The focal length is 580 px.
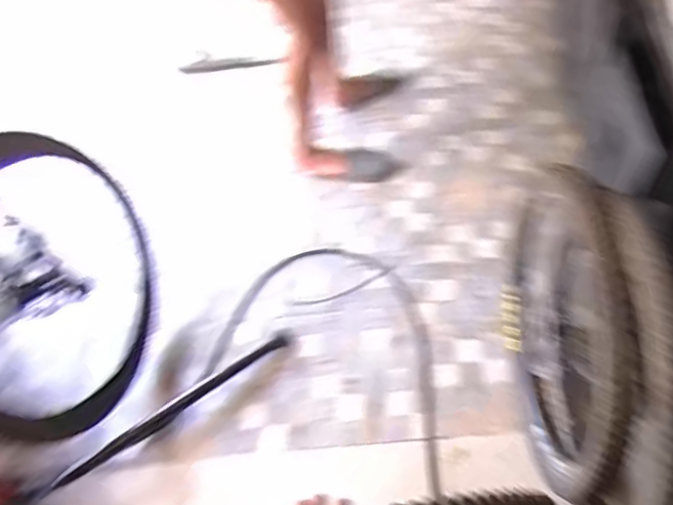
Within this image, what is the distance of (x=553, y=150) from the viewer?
5.793 feet

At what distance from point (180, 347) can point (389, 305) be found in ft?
1.99

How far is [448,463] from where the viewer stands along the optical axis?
1.37 meters

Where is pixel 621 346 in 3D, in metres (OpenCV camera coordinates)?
(0.439, 0.145, 0.820)

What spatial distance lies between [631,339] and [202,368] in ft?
3.98

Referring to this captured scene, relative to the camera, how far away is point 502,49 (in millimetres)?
2151

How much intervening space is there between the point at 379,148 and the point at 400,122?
0.13 m

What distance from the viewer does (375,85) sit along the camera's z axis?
6.871ft

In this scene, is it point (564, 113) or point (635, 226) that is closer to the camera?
point (635, 226)

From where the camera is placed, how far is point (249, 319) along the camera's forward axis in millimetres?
1741

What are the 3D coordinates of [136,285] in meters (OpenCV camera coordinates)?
(-0.542, 0.096, 1.784)

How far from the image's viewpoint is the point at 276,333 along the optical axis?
1.68m

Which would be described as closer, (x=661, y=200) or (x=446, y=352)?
(x=661, y=200)

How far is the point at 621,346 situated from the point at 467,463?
66.3 cm

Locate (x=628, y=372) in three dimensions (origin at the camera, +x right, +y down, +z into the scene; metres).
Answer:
(0.449, 0.185, 0.815)

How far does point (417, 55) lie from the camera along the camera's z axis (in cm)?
217.1

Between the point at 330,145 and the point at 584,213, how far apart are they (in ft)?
3.72

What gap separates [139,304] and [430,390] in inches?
34.67

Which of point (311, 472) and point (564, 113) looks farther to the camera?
point (564, 113)

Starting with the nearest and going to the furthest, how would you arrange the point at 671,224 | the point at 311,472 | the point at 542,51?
1. the point at 671,224
2. the point at 311,472
3. the point at 542,51

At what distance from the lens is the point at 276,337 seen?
1671 millimetres

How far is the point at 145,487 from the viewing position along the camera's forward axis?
157.2 centimetres

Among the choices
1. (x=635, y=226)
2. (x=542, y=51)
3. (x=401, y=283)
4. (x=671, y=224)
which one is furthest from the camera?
(x=542, y=51)
